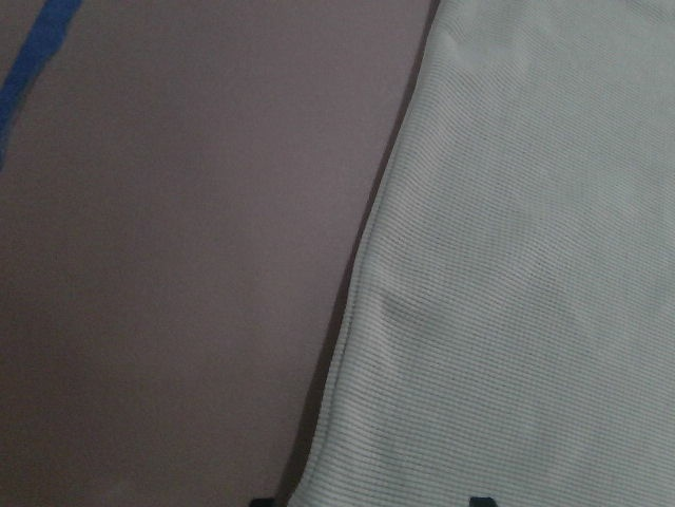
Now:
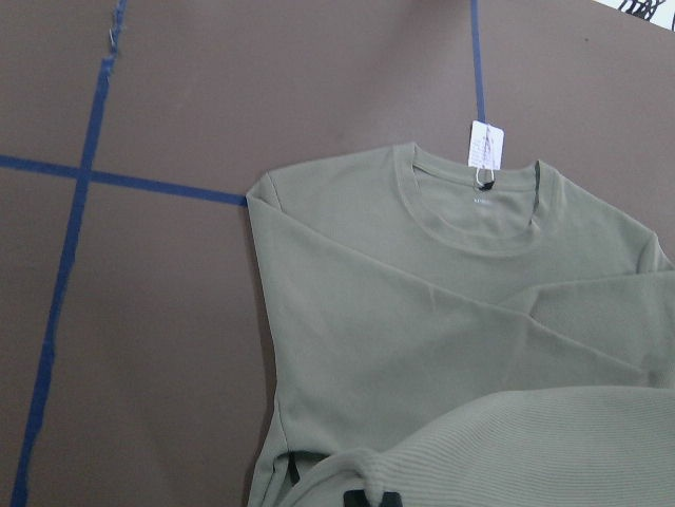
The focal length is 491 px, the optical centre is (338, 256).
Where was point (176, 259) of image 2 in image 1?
out of view
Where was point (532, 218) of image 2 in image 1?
out of view
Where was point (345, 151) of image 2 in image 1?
out of view
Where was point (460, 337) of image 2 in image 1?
out of view
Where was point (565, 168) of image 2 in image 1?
out of view
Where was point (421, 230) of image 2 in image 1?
out of view
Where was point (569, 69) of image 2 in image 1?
out of view
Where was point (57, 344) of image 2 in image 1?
out of view
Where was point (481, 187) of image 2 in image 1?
out of view
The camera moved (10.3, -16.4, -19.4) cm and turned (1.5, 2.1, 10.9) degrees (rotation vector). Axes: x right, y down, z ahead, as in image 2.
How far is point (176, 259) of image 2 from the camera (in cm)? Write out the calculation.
Match in image 1: out of view, so can't triangulate
Estimated depth ≈ 41.4 cm
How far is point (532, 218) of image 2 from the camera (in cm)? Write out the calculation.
Match in image 1: out of view, so can't triangulate
Estimated depth ≈ 55.6 cm
